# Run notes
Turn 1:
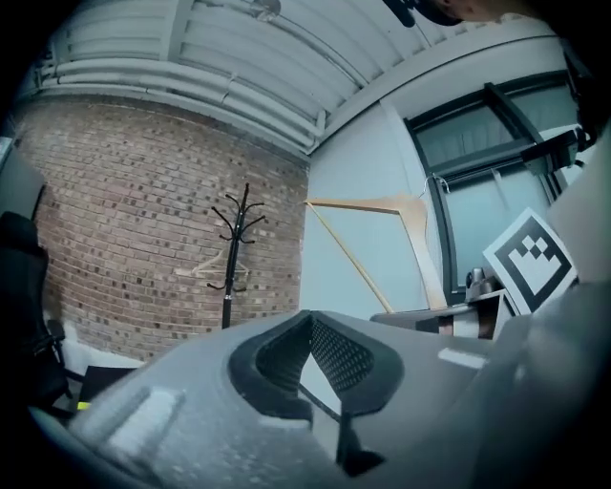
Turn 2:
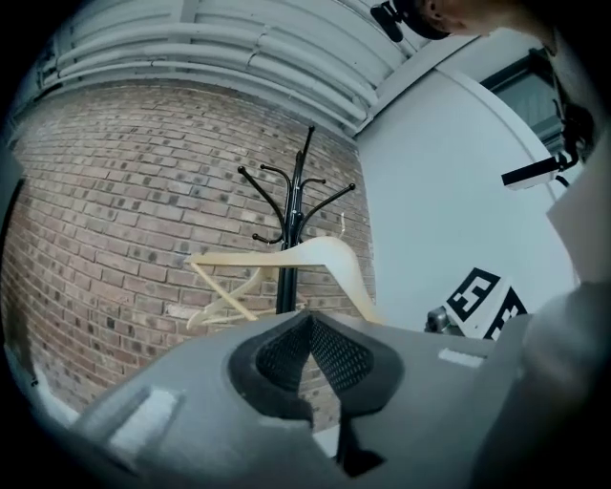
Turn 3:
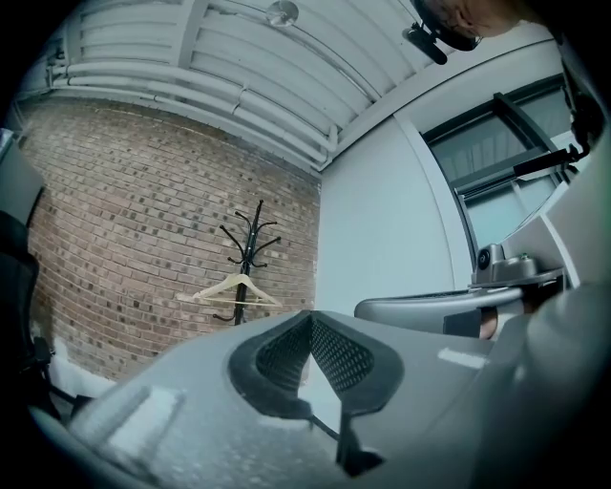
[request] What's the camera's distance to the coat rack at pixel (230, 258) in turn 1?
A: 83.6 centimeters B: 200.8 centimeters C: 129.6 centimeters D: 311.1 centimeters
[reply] A
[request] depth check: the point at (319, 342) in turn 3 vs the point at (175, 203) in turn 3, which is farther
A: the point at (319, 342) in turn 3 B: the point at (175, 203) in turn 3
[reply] B
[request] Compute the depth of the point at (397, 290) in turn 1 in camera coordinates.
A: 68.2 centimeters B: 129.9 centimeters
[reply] A
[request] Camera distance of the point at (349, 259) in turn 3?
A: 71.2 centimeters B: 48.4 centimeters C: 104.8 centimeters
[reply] C
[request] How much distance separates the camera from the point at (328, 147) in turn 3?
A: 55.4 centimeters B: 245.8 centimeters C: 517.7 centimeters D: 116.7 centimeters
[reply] D
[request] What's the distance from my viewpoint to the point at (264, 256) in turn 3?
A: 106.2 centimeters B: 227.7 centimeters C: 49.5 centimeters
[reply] A
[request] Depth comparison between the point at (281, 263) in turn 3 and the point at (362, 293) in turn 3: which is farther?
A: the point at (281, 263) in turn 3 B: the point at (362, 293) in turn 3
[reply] A
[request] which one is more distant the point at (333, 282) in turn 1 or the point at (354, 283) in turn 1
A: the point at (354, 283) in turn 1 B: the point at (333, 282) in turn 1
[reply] B
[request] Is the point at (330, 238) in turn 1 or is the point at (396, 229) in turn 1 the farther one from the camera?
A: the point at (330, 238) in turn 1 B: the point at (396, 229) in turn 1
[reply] A
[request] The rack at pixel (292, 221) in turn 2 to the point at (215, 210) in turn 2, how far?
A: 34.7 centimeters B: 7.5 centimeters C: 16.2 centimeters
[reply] A
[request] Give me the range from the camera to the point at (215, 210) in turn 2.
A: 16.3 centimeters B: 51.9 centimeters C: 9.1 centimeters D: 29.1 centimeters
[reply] B
